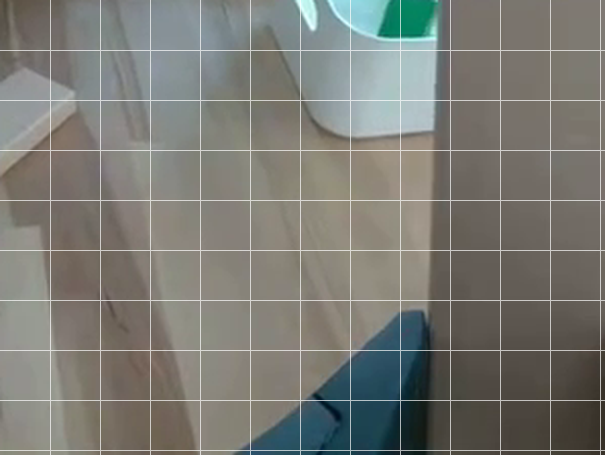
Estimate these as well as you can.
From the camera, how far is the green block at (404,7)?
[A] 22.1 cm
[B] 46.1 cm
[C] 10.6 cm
B
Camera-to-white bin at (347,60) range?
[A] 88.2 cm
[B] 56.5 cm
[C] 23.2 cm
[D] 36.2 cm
D
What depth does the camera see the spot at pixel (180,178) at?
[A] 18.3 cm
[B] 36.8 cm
B
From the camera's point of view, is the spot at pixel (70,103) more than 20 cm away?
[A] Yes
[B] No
A
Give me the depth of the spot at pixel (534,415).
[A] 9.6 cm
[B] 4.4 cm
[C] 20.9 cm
A
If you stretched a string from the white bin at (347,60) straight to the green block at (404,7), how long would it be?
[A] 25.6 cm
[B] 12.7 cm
B
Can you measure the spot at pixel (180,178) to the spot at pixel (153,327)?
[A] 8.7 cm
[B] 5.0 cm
A
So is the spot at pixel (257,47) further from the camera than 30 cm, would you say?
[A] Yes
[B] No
A
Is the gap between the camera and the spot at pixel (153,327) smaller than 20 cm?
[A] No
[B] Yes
A
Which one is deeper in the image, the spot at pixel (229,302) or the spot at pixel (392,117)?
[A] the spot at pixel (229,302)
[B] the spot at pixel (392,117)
B
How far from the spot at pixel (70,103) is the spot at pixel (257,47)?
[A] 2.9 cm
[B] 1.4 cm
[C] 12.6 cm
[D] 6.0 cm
C
